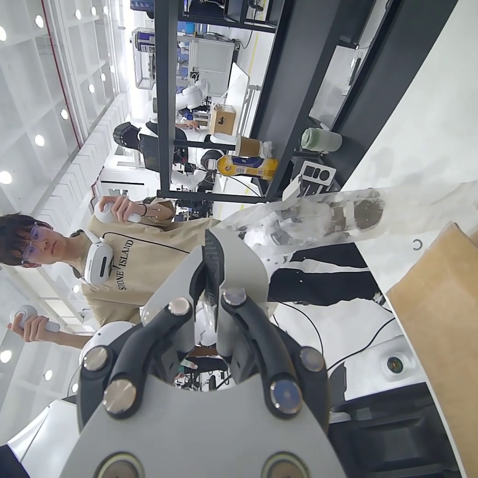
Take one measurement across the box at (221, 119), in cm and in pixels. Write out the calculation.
Physical size ~ 16.3 cm
Edges: (211, 118), (234, 122)
Apparent size = sqrt((234 - 211)**2 + (122 - 118)**2) = 23 px
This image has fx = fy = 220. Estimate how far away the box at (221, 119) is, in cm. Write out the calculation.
Depth = focal length * physical size / apparent size = 220 * 16.3 / 23 = 155.9 cm
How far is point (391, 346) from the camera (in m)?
0.682
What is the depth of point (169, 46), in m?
0.425
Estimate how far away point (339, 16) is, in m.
0.370
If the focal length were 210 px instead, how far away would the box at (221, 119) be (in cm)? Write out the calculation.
Depth = focal length * physical size / apparent size = 210 * 16.3 / 23 = 148.8 cm
